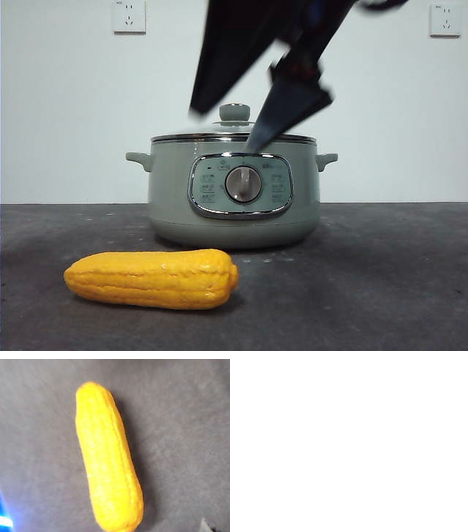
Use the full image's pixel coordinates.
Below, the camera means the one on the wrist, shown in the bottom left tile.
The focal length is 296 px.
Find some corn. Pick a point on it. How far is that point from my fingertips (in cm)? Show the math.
Where the fingertips would meet: at (103, 529), depth ≈ 13.4 cm
Corn: at (108, 460), depth ≈ 23.0 cm
Forward = object depth - fingertip depth = 23.0 - 13.4 = 9.6 cm
Right of the fingertips ≈ 0.4 cm
Down from the fingertips ≈ -3.5 cm
Straight-line distance = √(forward² + right² + down²) = √(9.6² + 0.4² + (-3.5)²) = 10.2 cm
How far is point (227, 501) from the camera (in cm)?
24.5
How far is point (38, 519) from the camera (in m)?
0.266
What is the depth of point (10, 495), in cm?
27.3
